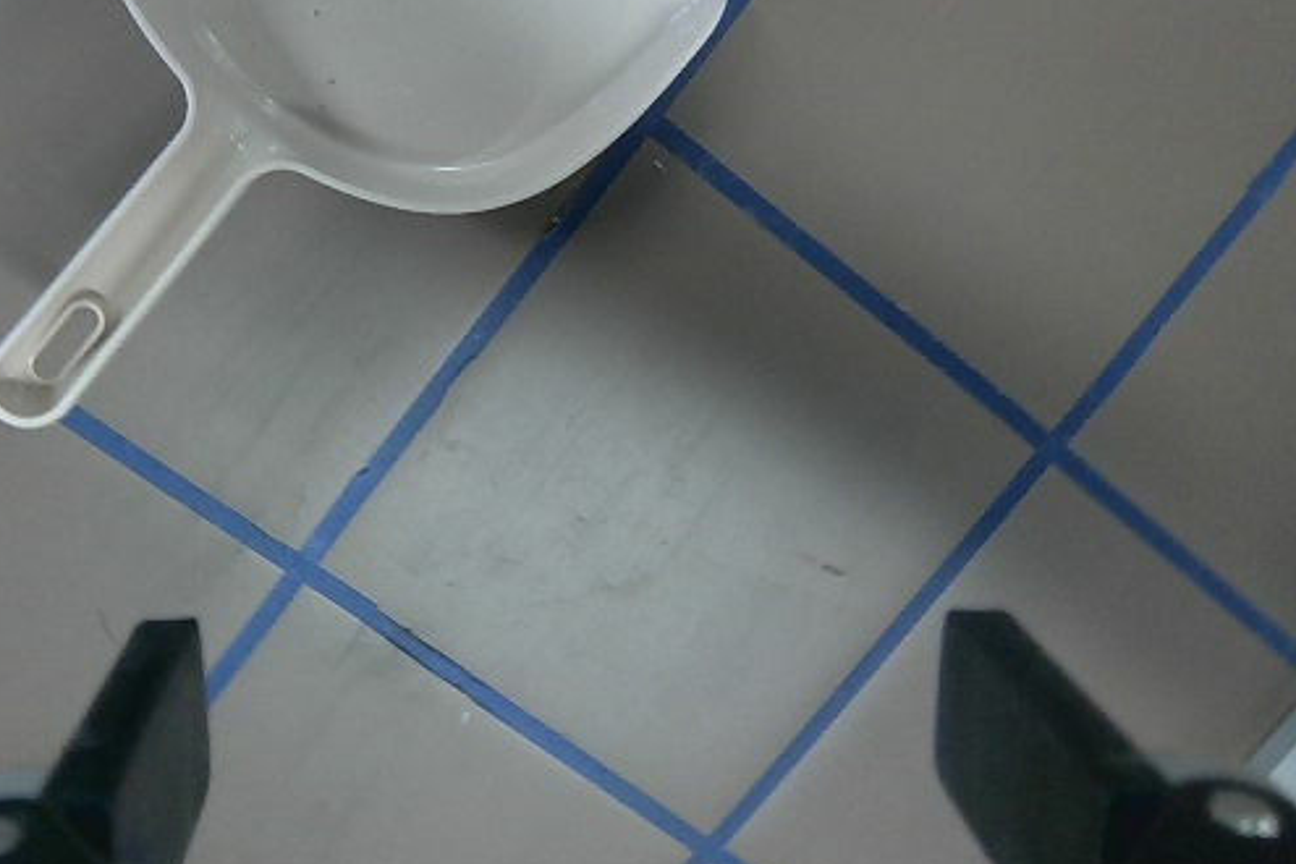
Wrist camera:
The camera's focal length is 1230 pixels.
the dustpan handle size along longest axis:
122 millimetres.
gripper opening for the dustpan handle:
33 millimetres.
the dustpan handle range from camera:
421 millimetres.
